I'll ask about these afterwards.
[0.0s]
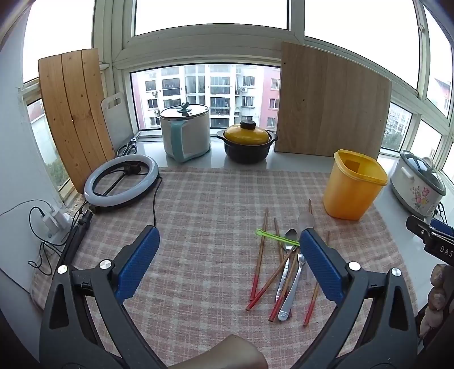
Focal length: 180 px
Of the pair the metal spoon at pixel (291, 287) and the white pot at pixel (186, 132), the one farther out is the white pot.
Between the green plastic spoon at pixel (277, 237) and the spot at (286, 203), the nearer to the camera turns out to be the green plastic spoon at pixel (277, 237).
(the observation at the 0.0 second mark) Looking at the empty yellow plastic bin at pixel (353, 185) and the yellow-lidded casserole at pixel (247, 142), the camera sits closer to the empty yellow plastic bin.
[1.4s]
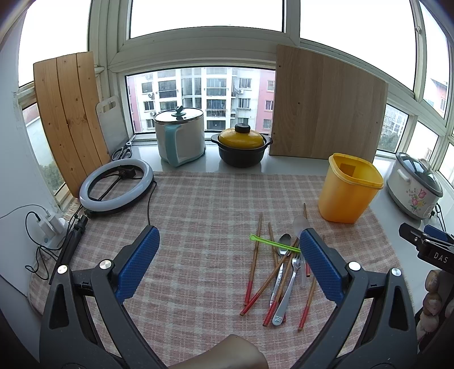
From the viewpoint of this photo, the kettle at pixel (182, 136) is 19.6 inches away.
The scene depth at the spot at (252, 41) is 17.9 inches.
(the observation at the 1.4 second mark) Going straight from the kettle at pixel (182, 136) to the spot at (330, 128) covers 21.6 inches.
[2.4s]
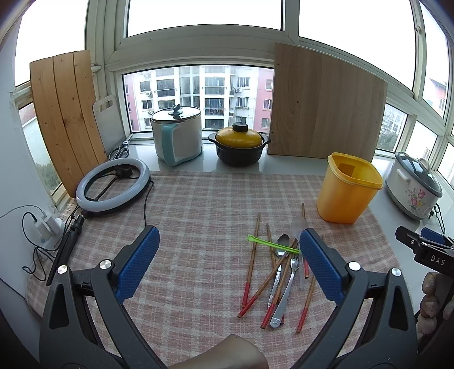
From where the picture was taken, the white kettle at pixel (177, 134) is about 19.2 inches away.
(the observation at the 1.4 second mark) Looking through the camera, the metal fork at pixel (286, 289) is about 9.8 inches away.
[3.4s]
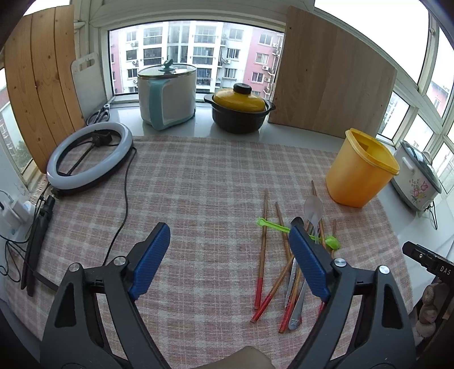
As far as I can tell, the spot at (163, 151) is 14.9 inches from the camera.
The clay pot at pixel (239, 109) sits 16.3 inches from the camera.
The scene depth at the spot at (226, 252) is 9.7 inches.
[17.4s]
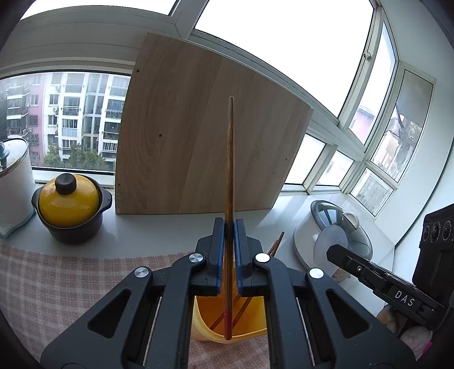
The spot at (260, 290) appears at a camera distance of 2.6 inches.
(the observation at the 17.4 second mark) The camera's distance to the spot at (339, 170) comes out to 47.9 inches.
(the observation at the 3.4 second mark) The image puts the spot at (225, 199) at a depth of 12.3 inches.
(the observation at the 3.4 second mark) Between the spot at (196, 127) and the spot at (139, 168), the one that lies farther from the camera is the spot at (196, 127).
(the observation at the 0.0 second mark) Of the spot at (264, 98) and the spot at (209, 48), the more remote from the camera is the spot at (264, 98).
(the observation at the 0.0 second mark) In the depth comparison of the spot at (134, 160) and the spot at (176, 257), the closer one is the spot at (176, 257).
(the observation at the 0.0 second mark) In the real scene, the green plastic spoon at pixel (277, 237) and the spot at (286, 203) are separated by 4.9 inches, point to point.
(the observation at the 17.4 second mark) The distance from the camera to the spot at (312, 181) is 37.3 inches.
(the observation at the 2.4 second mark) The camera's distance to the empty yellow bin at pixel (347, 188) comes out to 11.9 inches.
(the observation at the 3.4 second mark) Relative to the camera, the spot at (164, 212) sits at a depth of 10.9 inches.
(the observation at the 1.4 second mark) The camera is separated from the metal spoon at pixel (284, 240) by 13.1 inches.
